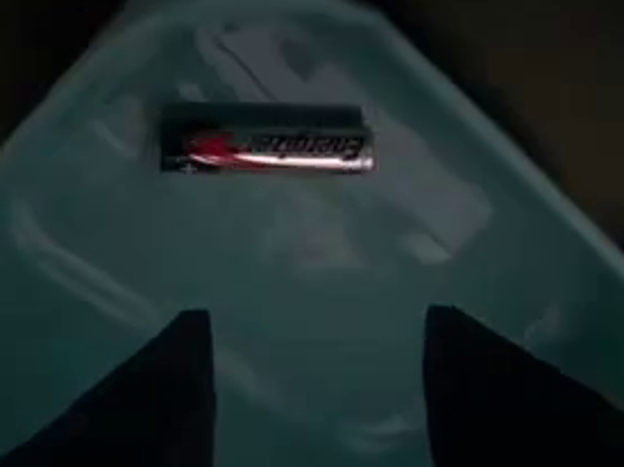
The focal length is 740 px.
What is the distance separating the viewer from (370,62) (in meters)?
0.145

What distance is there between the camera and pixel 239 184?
0.520ft

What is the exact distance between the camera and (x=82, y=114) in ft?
0.470

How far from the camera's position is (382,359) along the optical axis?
193 millimetres

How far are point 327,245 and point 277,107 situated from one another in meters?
0.038

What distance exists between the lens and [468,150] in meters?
0.160

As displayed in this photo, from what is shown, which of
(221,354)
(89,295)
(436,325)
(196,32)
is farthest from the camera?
(221,354)

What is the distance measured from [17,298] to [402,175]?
8.6cm

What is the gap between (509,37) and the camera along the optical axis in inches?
5.86

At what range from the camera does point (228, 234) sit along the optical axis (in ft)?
0.542

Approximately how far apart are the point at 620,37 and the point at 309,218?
0.074 metres

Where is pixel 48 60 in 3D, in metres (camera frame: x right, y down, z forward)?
(-0.052, -0.034, 0.138)

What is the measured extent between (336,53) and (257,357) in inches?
3.22

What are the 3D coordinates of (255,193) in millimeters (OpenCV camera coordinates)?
(-13, -9, 160)

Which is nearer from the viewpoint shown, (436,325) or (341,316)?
(436,325)

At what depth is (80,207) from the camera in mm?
154

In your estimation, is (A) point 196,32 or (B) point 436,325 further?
(A) point 196,32
